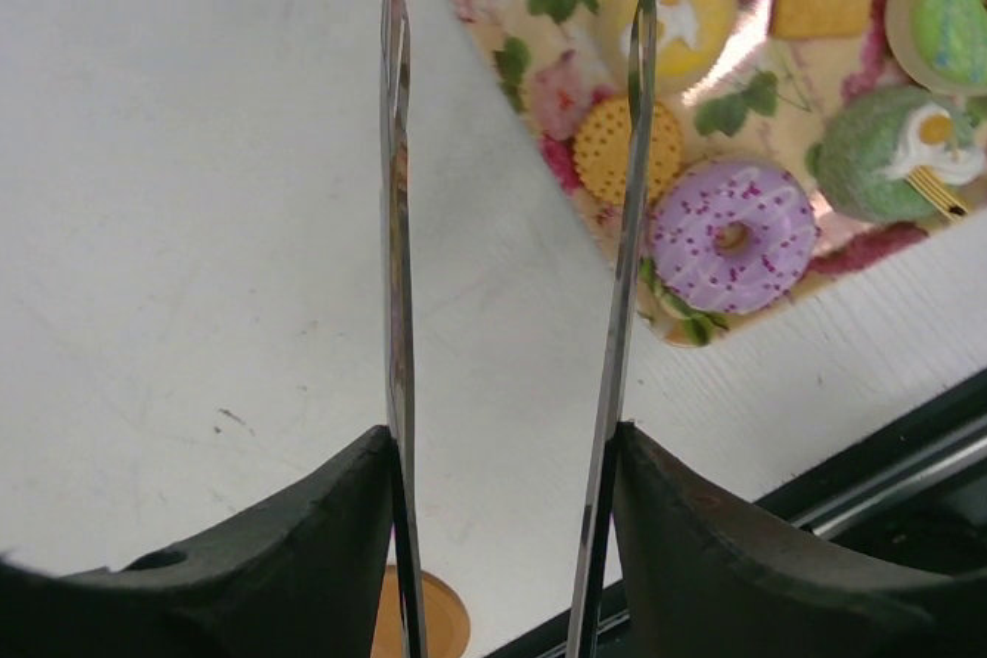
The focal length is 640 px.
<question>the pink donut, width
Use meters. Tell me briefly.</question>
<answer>Best guess: 0.066 m.</answer>
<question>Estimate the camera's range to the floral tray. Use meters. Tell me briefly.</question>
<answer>Around 0.273 m.</answer>
